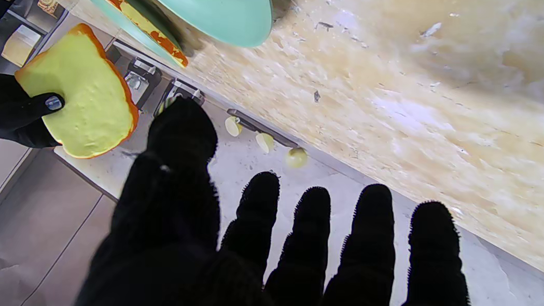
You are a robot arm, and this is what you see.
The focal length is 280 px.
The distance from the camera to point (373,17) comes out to 16 cm.
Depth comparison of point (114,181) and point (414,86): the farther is point (114,181).
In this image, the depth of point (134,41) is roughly 62 cm.
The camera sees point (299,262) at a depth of 12 cm.
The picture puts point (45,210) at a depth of 67 cm.
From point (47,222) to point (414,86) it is 81 cm.
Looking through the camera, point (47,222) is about 66 cm away.
